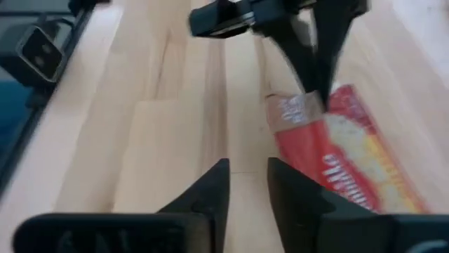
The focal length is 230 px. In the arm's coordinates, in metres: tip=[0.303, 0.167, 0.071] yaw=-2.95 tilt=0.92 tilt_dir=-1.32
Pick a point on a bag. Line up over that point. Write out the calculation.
Bag: pixel (344, 150)
Spot straight below the gripper: (247, 207)
Gap right in the picture: about 0.067 m
Gap up in the picture: about 0.029 m
Picture right, in the arm's axes = (cos(yaw), sin(yaw)) = (cos(-2.95), sin(-2.95)) = (-0.982, -0.190)
Picture up, in the arm's axes = (-sin(yaw), cos(yaw)) = (0.190, -0.982)
Move = gap right * picture right + gap up * picture up = 0.067 * (-0.982, -0.190) + 0.029 * (0.190, -0.982) = (-0.060, -0.041) m
Goal = tip + move = (0.303, 0.167) + (-0.060, -0.041) = (0.243, 0.126) m
Distance to move = sqrt((-0.060)^2 + (-0.041)^2) = 0.073 m
Lined up to begin with (within 0.02 m)? 0.073 >= 0.02, so no
